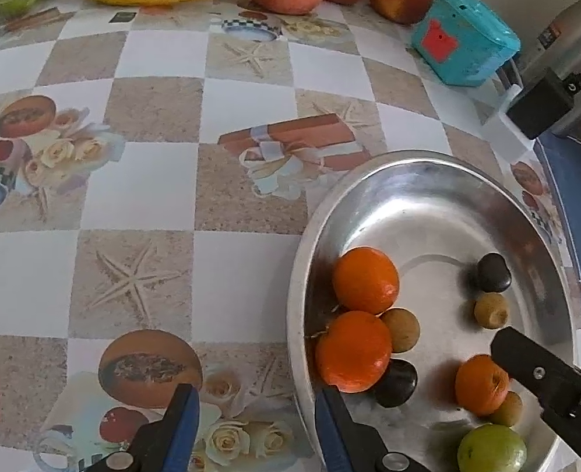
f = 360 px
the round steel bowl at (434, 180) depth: 9 in.
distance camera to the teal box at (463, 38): 11 in.
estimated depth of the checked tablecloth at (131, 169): 8 in.
